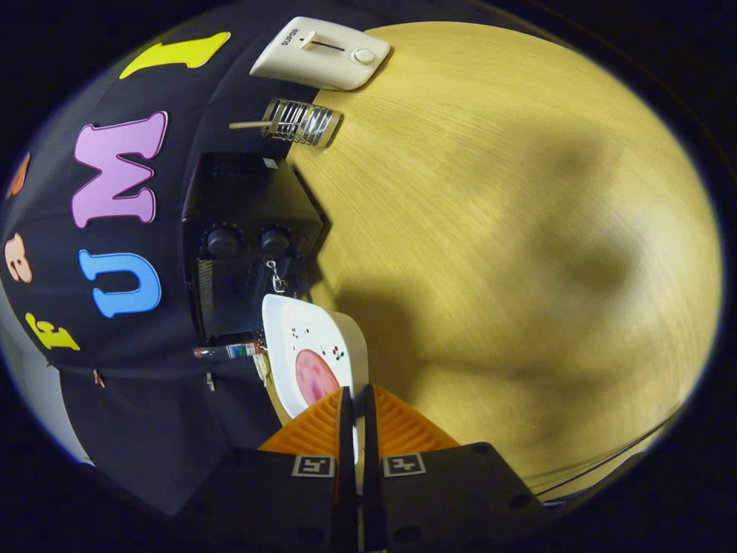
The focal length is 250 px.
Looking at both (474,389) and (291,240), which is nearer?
(474,389)

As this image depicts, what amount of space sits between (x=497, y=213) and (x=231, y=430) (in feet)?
4.98

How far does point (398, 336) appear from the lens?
0.26 metres

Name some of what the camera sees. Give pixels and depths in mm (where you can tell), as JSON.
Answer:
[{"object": "white plate", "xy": [312, 330]}, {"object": "black toaster oven", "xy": [246, 207]}, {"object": "white pop-up toaster", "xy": [322, 54]}, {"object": "wooden handle", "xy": [249, 125]}, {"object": "wooden table", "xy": [515, 230], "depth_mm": 163}]

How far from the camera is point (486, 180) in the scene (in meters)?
0.17

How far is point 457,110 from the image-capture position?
0.565 feet

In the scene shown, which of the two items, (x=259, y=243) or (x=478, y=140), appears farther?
(x=259, y=243)

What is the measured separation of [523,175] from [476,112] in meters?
0.09

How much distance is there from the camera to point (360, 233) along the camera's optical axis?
0.28 metres

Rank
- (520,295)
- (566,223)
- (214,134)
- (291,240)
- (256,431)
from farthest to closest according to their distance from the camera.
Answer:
(256,431), (214,134), (291,240), (520,295), (566,223)

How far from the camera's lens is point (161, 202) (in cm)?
45.3

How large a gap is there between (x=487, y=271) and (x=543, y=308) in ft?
0.19

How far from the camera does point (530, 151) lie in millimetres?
138

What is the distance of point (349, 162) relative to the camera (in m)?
0.28

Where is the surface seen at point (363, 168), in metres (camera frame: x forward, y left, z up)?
(0.262, 0.005, 0.143)

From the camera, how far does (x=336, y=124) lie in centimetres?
28.6

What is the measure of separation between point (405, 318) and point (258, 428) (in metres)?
1.34

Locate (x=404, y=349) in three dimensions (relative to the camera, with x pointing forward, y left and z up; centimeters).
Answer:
(25.3, -3.9, -9.0)
